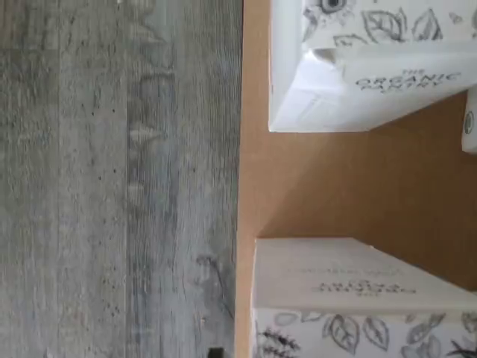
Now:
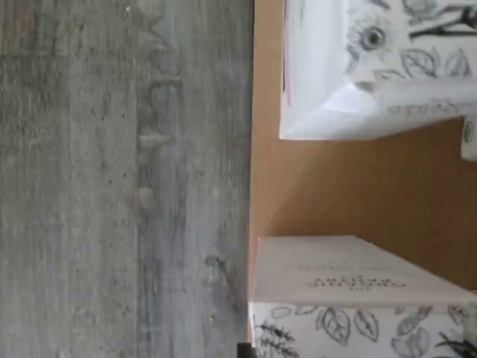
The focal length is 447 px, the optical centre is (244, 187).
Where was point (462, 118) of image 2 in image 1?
[462, 106]
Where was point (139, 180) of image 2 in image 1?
[129, 177]
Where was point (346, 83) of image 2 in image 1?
[305, 52]
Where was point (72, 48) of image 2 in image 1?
[62, 42]
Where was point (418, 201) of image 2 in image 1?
[416, 197]
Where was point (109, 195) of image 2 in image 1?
[98, 191]
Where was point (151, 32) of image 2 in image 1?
[142, 24]
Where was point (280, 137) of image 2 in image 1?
[269, 130]
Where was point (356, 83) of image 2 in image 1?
[315, 51]
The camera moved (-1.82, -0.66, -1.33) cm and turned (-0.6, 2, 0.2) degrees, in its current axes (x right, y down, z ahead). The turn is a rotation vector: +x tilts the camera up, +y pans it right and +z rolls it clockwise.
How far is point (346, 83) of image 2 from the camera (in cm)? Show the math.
Match in image 1: (305, 52)
Lens distortion: small
Without the rotation = (305, 52) rotated by (0.6, -2, -0.2) degrees = (289, 47)
Parallax in x = 289 - 346 = -57 px
Pixels from centre = 289 - 244 = 45 px
Depth = (focal length * move right - pixels from centre * move ahead) / parallax = (447 * (-1.82) - 45 * (-1.33)) / (-57) = (-813.54 - (-59.85)) / (-57) = -753.69 / (-57) = 13.2 cm
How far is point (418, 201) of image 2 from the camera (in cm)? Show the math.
Match in image 1: (416, 197)
Lens distortion: small
Without the rotation = (416, 197) rotated by (0.6, -2, -0.2) degrees = (398, 192)
Parallax in x = 398 - 418 = -20 px
Pixels from centre = 398 - 244 = 154 px
Depth = (focal length * move right - pixels from centre * move ahead) / parallax = (447 * (-1.82) - 154 * (-1.33)) / (-20) = (-813.54 - (-204.82)) / (-20) = -608.72 / (-20) = 30.4 cm
